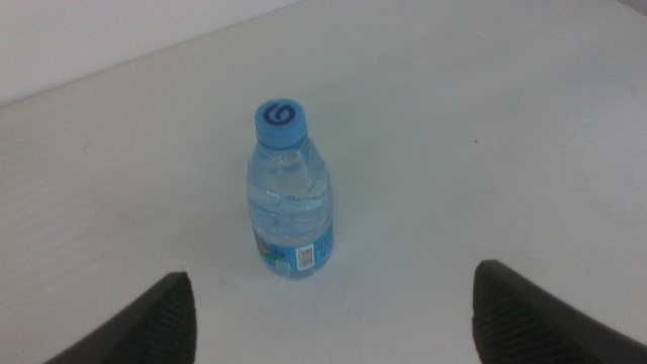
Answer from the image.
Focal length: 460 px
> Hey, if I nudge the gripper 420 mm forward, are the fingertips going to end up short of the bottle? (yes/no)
No
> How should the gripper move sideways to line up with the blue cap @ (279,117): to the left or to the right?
Left
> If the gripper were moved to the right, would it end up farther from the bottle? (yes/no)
Yes
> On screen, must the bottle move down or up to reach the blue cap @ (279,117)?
Up
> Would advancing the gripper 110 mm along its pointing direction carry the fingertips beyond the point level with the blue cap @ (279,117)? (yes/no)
No
